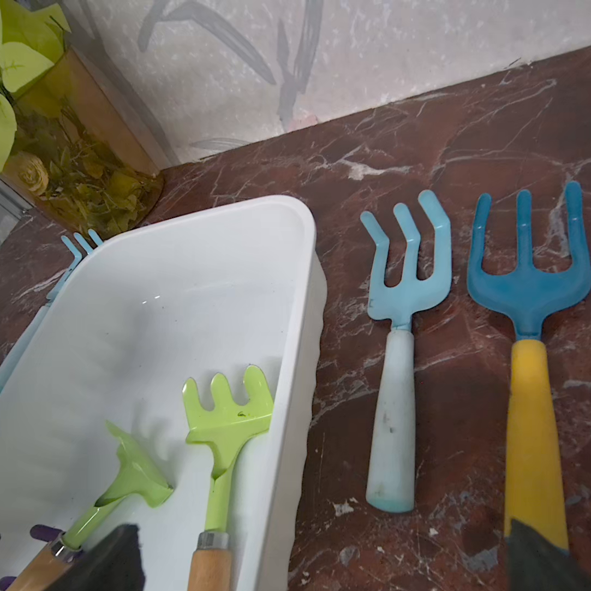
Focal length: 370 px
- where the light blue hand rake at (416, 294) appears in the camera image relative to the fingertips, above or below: Above.
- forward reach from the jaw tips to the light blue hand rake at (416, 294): 184 mm.
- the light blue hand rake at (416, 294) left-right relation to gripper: Right.
